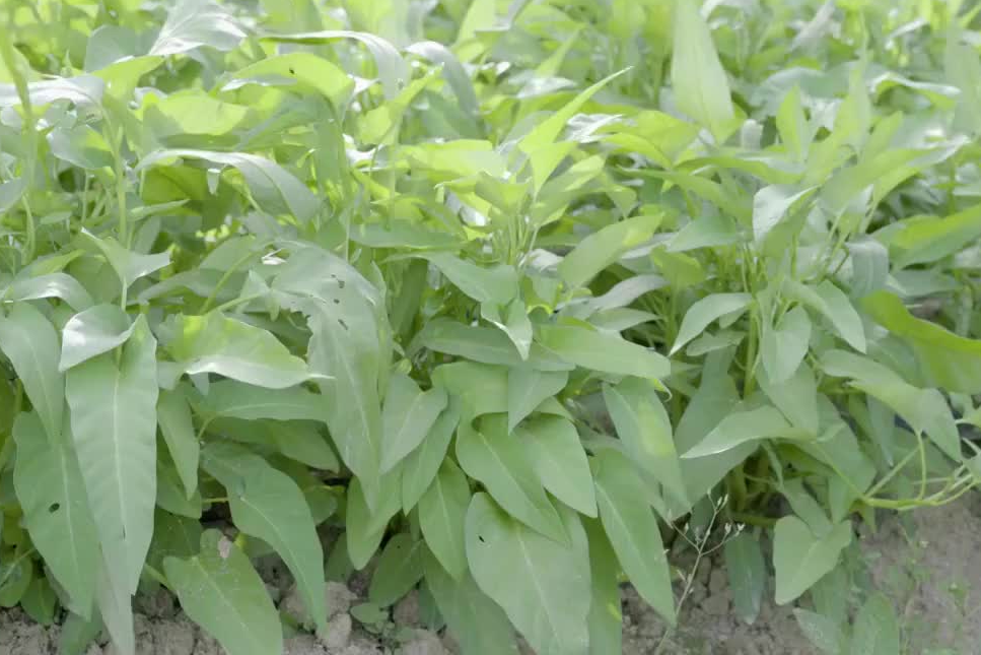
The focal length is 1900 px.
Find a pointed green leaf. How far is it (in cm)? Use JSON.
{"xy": [119, 450], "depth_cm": 82.6}
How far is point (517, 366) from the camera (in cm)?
94.8
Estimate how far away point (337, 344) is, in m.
0.894
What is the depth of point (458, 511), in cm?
93.5
